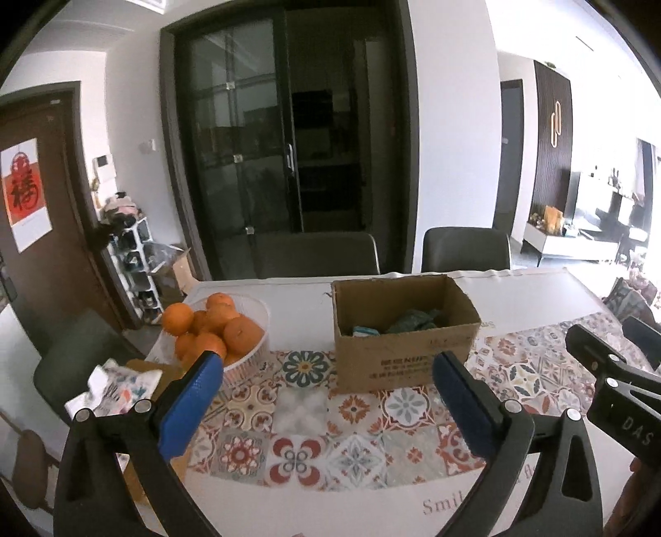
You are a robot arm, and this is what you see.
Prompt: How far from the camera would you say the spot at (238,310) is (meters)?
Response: 0.600 meters

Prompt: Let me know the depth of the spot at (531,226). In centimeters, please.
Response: 207.6 centimeters

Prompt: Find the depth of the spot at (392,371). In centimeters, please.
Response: 39.1 centimeters

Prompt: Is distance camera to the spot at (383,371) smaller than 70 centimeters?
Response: yes

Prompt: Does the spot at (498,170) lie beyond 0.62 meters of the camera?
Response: yes

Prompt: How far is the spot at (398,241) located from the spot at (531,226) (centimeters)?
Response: 176.8 centimeters

